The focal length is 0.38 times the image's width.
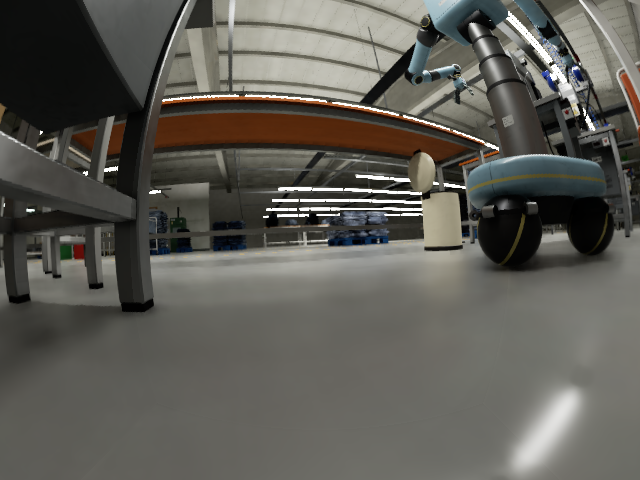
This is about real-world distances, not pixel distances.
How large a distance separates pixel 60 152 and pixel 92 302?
822 millimetres

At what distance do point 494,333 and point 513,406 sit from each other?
0.103 meters

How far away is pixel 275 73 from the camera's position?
25.733 feet

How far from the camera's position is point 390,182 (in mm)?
21610

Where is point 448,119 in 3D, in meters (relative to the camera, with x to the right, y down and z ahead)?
(7.221, -6.772, 11.085)

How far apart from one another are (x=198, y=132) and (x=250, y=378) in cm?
138.4

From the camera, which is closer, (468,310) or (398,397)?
(398,397)

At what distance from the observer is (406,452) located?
0.066 metres

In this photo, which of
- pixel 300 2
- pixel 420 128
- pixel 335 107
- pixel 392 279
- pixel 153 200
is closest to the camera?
pixel 392 279

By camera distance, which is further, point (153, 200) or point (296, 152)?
point (296, 152)

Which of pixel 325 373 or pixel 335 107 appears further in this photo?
pixel 335 107

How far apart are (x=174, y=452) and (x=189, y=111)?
3.818 feet

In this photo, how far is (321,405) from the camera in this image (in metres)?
0.107

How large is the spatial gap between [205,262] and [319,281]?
1133 mm

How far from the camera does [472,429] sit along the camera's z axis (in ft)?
0.222

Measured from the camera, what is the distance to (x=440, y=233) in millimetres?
1269

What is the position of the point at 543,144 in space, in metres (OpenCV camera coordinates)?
(0.658, -0.281, 0.453)

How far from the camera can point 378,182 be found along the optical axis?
70.350 feet

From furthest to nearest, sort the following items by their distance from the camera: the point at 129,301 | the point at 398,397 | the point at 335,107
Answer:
1. the point at 335,107
2. the point at 129,301
3. the point at 398,397

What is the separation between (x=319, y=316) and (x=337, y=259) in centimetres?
91.0

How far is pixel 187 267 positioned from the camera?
3.435 feet

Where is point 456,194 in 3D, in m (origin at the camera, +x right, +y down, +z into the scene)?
(0.814, -0.271, 1.267)

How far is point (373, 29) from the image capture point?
17.716 ft
